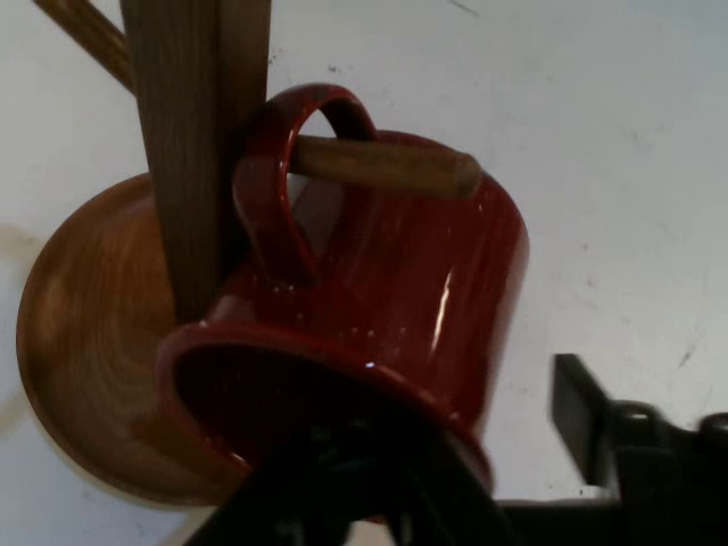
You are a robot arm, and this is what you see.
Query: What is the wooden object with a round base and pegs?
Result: It is a wooden mug tree, a stand for hanging mugs.
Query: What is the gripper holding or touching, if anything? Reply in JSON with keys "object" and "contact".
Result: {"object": "red mug", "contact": "unclear; one finger is at the mug's opening and the other is outside it"}
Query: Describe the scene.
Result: A shiny red mug hangs by its handle from a peg on a wooden stand with a round base. The stand is on a white, slightly marked surface. Dark gripper parts are visible at the bottom of the view, in front of the mug's opening.
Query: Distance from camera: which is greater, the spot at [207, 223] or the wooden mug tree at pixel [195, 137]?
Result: I think the spot at [207, 223].
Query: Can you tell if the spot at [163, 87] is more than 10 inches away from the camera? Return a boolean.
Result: False
